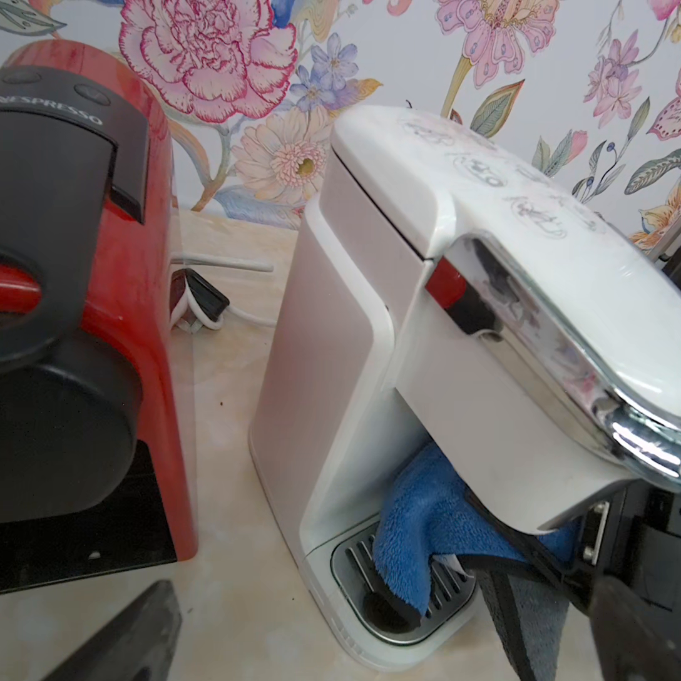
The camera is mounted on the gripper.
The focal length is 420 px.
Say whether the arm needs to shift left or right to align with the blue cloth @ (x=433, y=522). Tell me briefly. My answer: right.
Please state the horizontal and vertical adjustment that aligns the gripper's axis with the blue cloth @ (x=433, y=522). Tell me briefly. The gripper should go 24 mm right and 84 mm down.
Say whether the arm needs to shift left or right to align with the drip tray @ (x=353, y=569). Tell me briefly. My answer: left.
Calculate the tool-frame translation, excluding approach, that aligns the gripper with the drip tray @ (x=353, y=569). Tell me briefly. It's 21 mm left and 137 mm down.
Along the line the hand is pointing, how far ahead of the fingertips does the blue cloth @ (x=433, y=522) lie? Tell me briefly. Around 103 mm to go.
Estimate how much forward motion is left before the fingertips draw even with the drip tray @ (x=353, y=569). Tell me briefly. About 118 mm.
